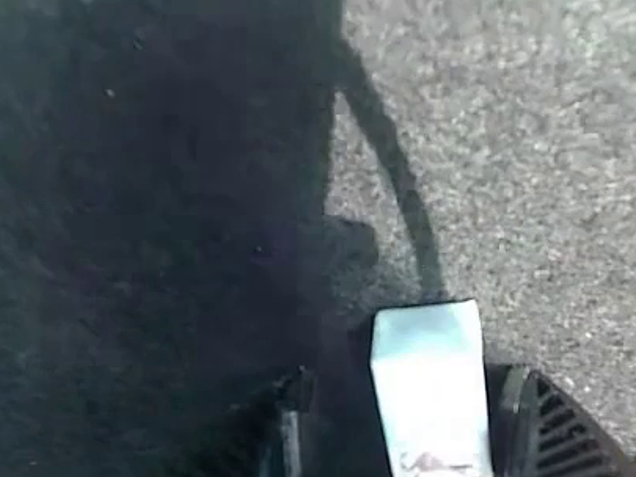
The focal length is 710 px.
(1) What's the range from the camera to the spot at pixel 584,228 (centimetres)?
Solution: Approximately 11.8 cm.
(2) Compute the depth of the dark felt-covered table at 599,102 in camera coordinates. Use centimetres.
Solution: Roughly 11.0 cm from the viewpoint.
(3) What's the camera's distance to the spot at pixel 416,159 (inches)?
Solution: About 4.6 in from the camera.
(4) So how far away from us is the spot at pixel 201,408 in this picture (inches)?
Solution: Approximately 5.5 in.
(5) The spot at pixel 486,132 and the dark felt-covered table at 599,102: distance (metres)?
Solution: That's roughly 0.017 m.
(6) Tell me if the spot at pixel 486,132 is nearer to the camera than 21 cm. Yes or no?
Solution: Yes.
